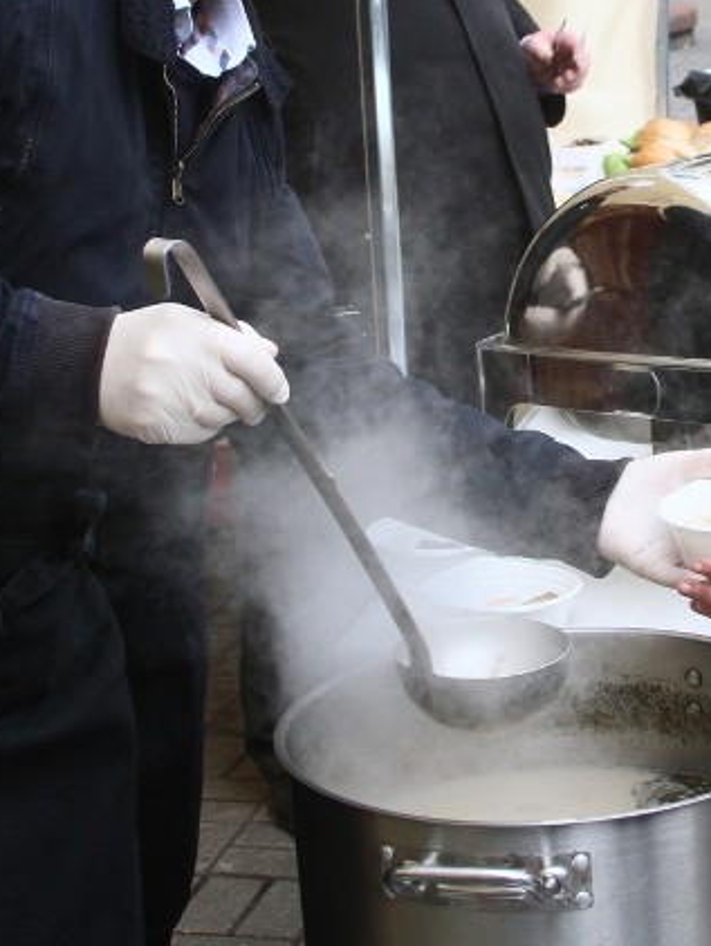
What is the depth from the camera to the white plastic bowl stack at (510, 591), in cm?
270.5
